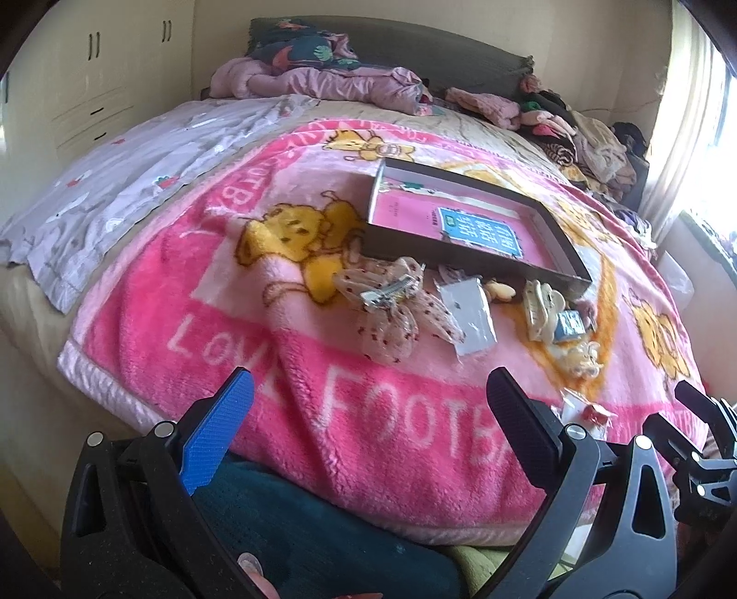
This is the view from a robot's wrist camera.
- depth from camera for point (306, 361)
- about 20.5 centimetres
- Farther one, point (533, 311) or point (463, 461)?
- point (533, 311)
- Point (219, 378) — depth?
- about 19.4 centimetres
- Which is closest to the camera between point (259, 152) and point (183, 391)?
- point (183, 391)
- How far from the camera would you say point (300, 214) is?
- about 34.8 centimetres
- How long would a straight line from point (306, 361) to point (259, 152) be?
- about 47.4 centimetres
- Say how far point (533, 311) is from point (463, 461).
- about 17.2 centimetres
